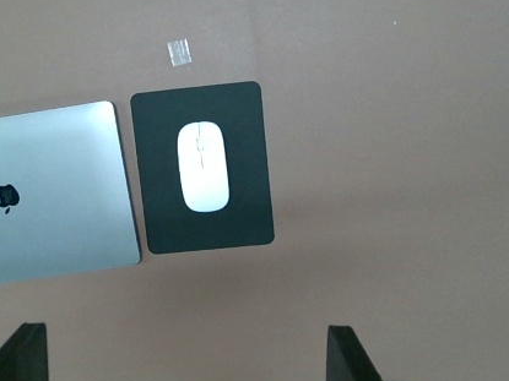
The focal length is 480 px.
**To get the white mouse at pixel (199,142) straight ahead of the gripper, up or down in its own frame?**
Up.

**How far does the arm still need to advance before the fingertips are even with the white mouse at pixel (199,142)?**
43.5 cm.

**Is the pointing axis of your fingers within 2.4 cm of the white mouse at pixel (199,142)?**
No.

